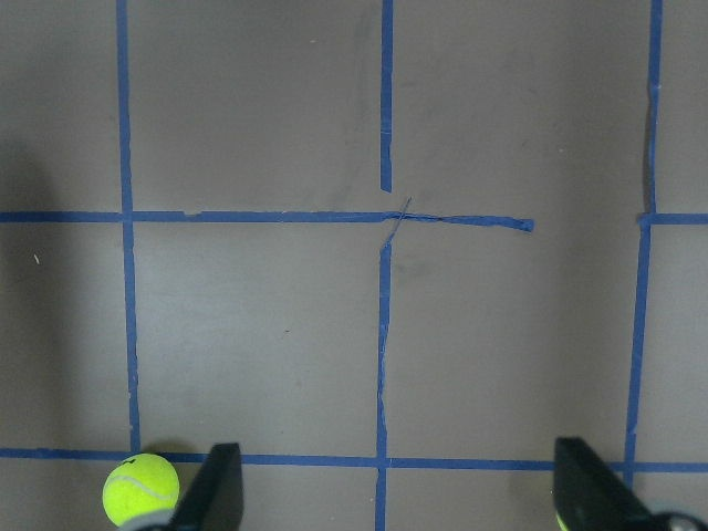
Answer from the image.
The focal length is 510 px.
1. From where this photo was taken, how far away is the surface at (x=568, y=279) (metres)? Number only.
0.473
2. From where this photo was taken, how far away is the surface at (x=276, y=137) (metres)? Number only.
0.469
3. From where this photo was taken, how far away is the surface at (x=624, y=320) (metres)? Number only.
0.475
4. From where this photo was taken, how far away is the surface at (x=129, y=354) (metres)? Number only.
0.496
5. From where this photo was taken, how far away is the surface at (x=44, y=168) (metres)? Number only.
0.479
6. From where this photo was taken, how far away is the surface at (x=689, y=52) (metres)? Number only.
0.447
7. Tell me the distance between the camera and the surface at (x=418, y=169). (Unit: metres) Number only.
0.467
